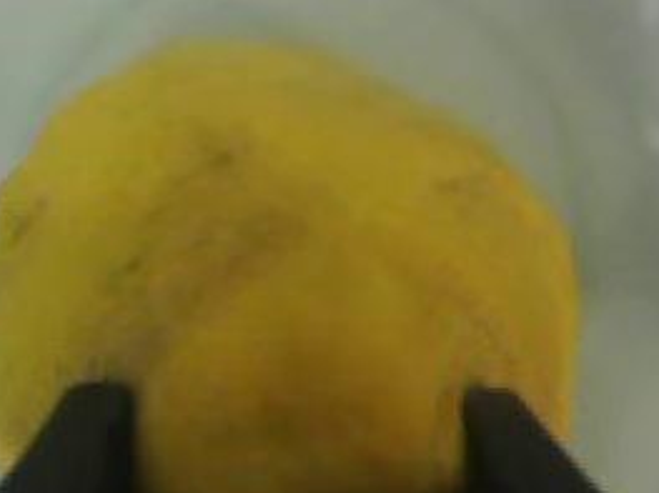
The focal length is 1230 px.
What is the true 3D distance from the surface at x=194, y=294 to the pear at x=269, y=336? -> 0.01 m.
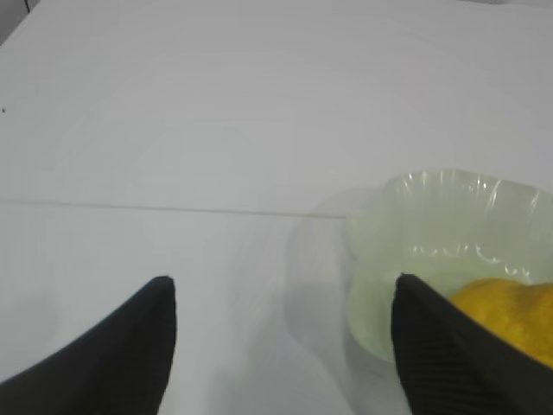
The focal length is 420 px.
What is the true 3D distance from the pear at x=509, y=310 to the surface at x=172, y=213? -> 0.24 m.
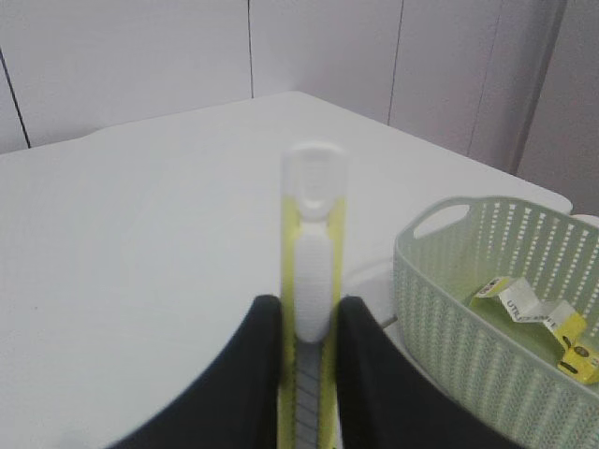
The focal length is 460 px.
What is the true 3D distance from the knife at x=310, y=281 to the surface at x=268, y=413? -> 0.03 m.
